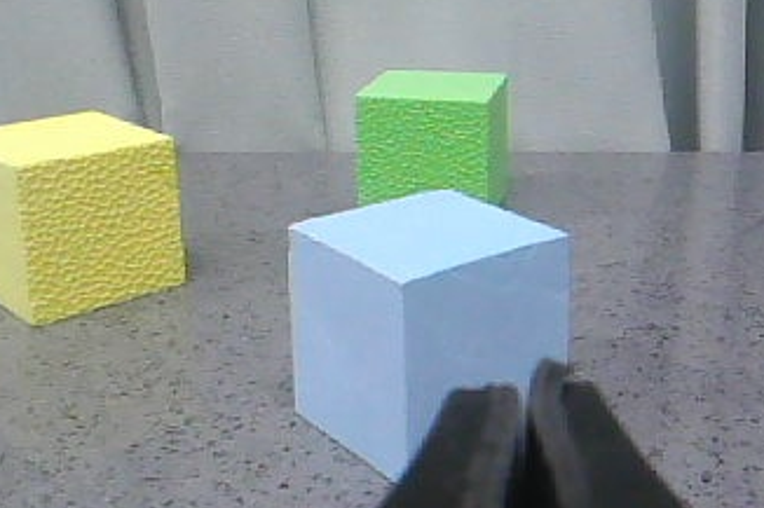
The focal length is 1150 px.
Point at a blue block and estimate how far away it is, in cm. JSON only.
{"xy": [427, 293], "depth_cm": 29.9}
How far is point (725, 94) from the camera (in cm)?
65.6
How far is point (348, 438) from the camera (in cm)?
32.9
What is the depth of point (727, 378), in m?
0.376
